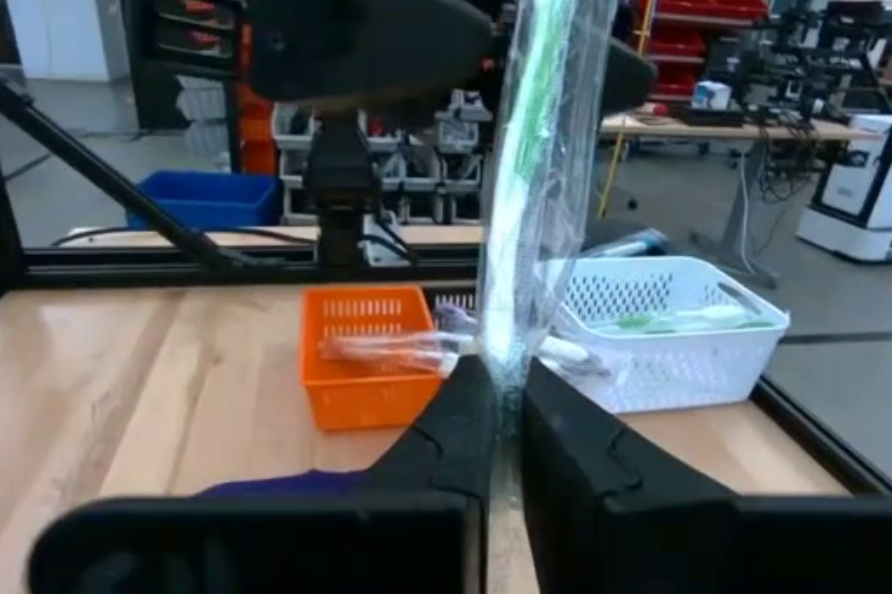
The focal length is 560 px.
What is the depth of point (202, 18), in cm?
17.0
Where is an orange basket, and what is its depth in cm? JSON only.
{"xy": [364, 394], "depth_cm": 42.2}
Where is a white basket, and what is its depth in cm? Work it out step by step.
Position in the image: (678, 370)
Endpoints: (563, 336), (785, 330)
Apparent span = sqrt((785 - 563)^2 + (336 - 330)^2) = 222 px
True span ≈ 18.7 cm
Distance = focal length * true span / apparent span = 560 * 18.7 / 222 = 47.2 cm
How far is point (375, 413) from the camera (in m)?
0.435
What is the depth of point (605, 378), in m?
0.450
